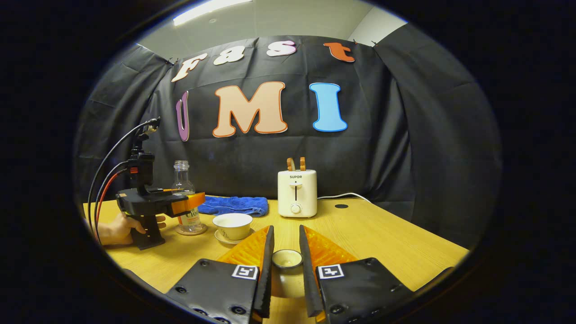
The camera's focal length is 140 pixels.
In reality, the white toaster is 126 mm wide.
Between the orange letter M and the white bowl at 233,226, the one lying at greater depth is the orange letter M.
